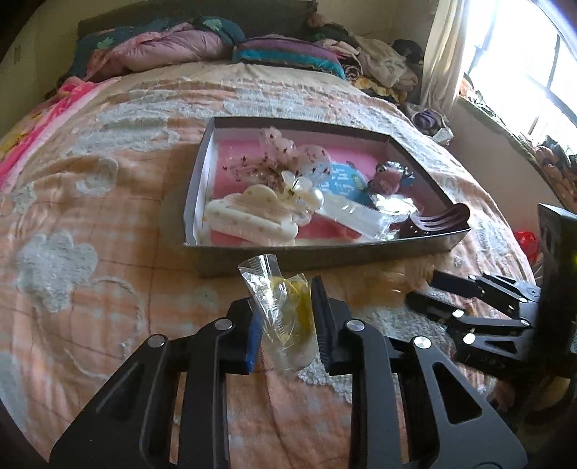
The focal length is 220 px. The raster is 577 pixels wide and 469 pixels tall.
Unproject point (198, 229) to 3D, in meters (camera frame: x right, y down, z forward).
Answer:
(-0.073, 0.000, 0.171)

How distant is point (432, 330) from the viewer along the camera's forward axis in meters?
0.165

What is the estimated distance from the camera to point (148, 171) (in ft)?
0.707

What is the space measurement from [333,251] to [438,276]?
113 millimetres

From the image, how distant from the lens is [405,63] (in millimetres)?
1308

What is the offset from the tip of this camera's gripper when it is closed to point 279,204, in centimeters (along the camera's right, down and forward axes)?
(-0.6, -5.6, 4.8)

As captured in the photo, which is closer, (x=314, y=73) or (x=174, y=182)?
(x=174, y=182)

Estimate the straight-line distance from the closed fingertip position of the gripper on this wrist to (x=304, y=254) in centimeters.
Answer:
3.0

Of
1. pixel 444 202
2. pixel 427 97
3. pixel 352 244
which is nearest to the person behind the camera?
pixel 352 244

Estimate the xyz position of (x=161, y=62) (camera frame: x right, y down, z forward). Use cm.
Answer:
(-64.5, -85.6, 75.1)

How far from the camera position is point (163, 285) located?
0.145m

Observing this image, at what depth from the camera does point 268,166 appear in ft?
0.715

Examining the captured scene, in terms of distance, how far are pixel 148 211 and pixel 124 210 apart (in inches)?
1.23

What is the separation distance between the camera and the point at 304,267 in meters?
0.166

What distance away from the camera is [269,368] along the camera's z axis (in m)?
0.127

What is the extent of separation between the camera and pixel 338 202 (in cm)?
21.3

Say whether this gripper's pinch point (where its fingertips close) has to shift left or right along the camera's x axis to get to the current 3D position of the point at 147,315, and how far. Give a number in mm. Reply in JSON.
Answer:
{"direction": "left", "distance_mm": 100}

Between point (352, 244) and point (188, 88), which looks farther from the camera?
point (188, 88)

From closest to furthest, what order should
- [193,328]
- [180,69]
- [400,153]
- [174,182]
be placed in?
1. [193,328]
2. [174,182]
3. [400,153]
4. [180,69]

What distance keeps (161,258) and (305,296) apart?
4.89 inches

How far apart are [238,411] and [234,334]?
0.085 metres

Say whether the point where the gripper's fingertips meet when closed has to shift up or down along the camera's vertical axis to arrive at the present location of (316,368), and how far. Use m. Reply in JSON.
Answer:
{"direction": "down", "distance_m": 0.062}

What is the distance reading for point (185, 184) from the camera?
0.220 m

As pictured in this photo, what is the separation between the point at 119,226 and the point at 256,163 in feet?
0.498

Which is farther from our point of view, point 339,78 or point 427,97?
point 427,97

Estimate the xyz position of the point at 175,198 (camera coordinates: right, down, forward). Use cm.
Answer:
(-11.4, -3.2, 20.5)

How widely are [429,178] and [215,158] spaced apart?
0.984ft
